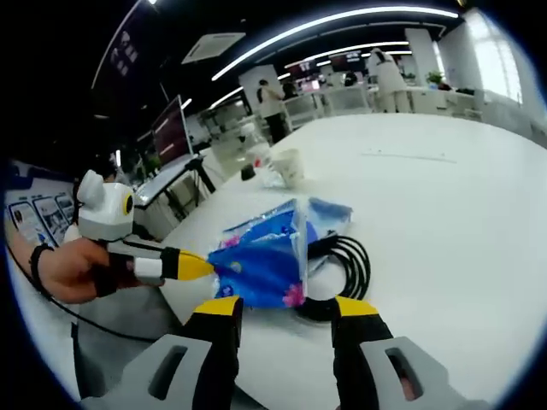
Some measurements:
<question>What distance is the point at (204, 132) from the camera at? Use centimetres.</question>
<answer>Approximately 465.9 cm.</answer>
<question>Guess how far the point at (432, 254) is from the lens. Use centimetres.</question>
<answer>The point at (432, 254) sits about 18.1 cm away.</answer>
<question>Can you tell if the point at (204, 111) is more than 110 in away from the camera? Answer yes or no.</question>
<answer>yes</answer>
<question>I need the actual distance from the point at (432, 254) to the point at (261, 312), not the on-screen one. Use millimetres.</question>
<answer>Approximately 250 mm.</answer>
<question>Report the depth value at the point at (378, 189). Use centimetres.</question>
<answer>About 32.9 cm.</answer>
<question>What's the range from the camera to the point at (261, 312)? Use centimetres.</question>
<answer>Roughly 21.7 cm from the viewpoint.</answer>
